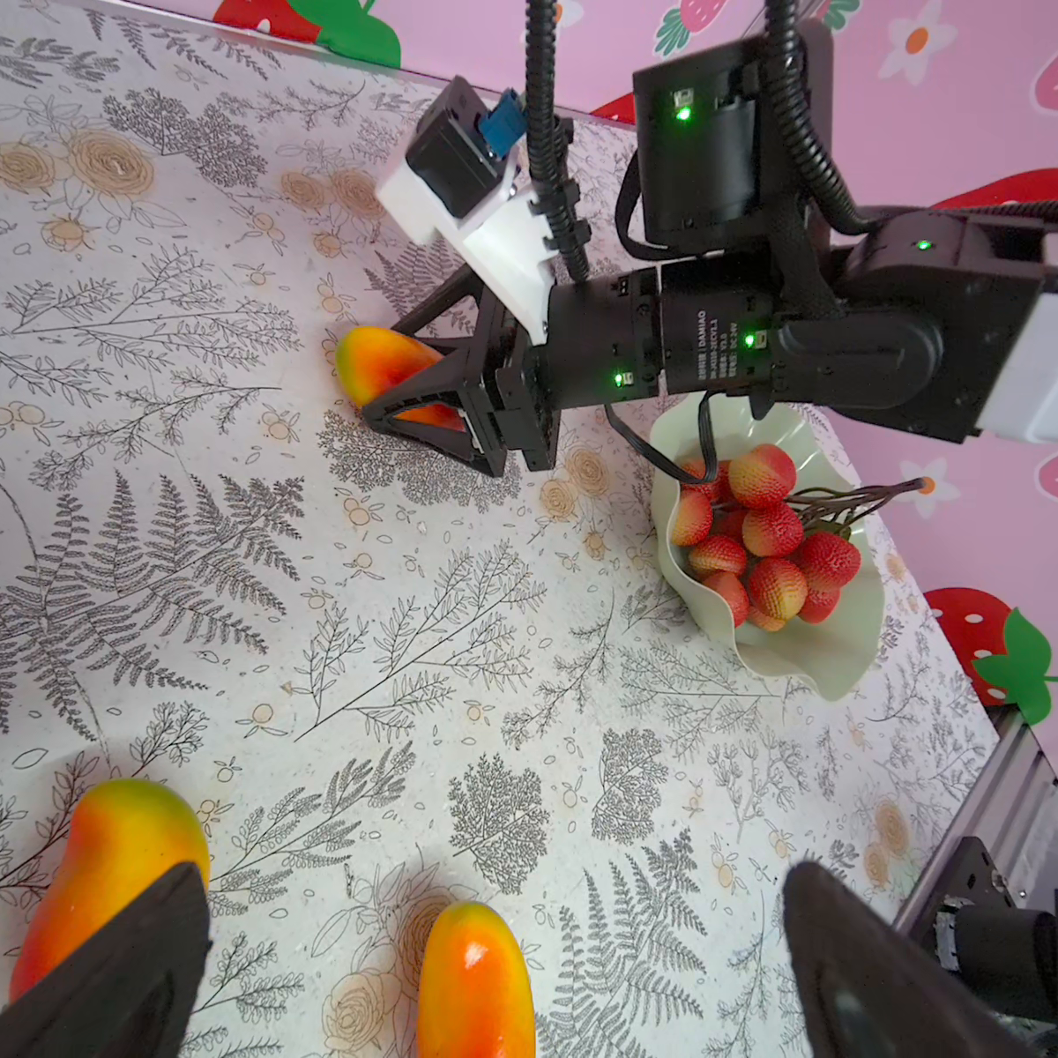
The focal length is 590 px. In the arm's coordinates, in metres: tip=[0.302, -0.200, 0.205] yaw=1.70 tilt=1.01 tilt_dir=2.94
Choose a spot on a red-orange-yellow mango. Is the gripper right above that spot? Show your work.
Red-orange-yellow mango: pixel (475, 986)
Spot straight below the gripper: (279, 880)
Offset right in the image ≈ 0.074 m
Offset up in the image ≈ -0.036 m
Image right, in the arm's axes = (cos(yaw), sin(yaw)) = (cos(1.70), sin(1.70)) = (-0.129, 0.992)
Image up, in the arm's axes = (-sin(yaw), cos(yaw)) = (-0.992, -0.129)
Move = offset right × image right + offset up × image up = 0.074 × (-0.129, 0.992) + (-0.036) × (-0.992, -0.129) = (0.026, 0.078) m
Goal = tip + move = (0.302, -0.200) + (0.026, 0.078) = (0.328, -0.122) m
Length of the move = √(0.026² + 0.078²) = 0.082 m
Lined up (within 0.02 m)? 0.082 ≥ 0.02, so no
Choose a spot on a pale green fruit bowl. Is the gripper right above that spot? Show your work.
Pale green fruit bowl: pixel (828, 655)
Spot straight below the gripper: (279, 880)
Offset right in the image ≈ 0.340 m
Offset up in the image ≈ 0.127 m
Image right, in the arm's axes = (cos(yaw), sin(yaw)) = (cos(1.70), sin(1.70)) = (-0.129, 0.992)
Image up, in the arm's axes = (-sin(yaw), cos(yaw)) = (-0.992, -0.129)
Move = offset right × image right + offset up × image up = 0.340 × (-0.129, 0.992) + 0.127 × (-0.992, -0.129) = (-0.170, 0.321) m
Goal = tip + move = (0.302, -0.200) + (-0.170, 0.321) = (0.132, 0.121) m
Length of the move = √((-0.170)² + 0.321²) = 0.363 m
Lined up (within 0.02 m)? 0.363 ≥ 0.02, so no
